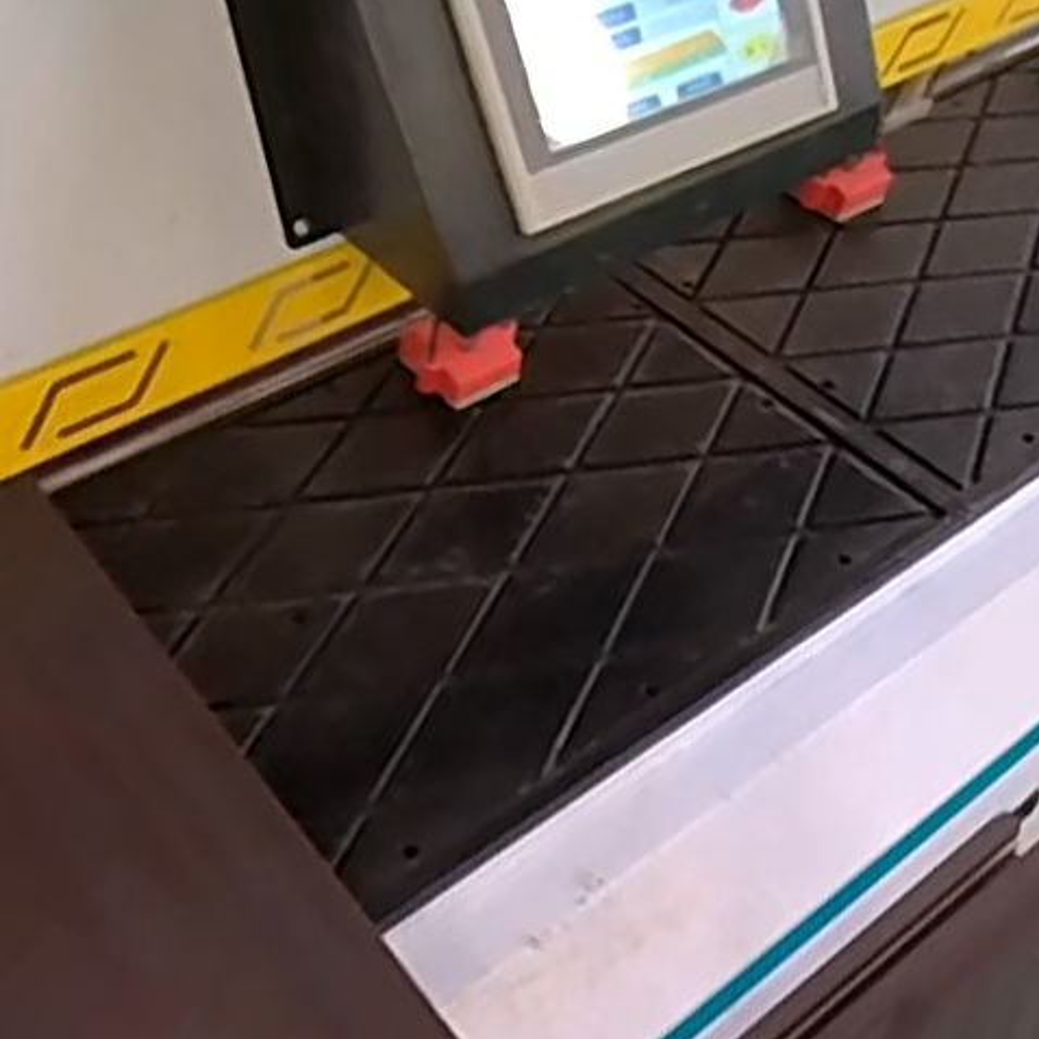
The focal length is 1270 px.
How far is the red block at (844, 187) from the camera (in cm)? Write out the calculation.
Edges: (803, 208), (891, 169)
Physical span: about 8.9 cm
Span in the image = sqrt((891 - 803)^2 + (208 - 169)^2) = 96 px
Distance from the camera = focal length * physical span / span in the image = 1270 * 8.9 / 96 = 117.7 cm
